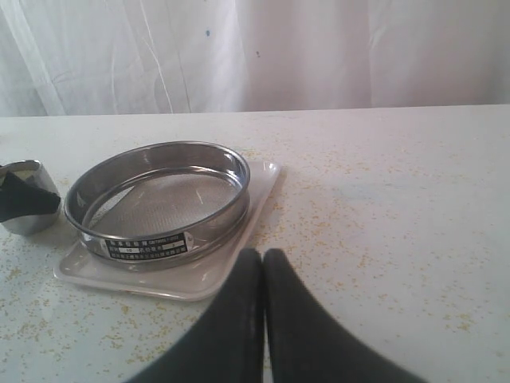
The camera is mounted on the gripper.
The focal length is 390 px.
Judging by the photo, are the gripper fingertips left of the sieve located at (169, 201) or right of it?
Right.
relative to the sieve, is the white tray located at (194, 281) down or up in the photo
Down.
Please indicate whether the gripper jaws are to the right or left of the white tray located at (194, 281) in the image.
Right.
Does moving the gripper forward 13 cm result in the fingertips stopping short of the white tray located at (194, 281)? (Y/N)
Y.
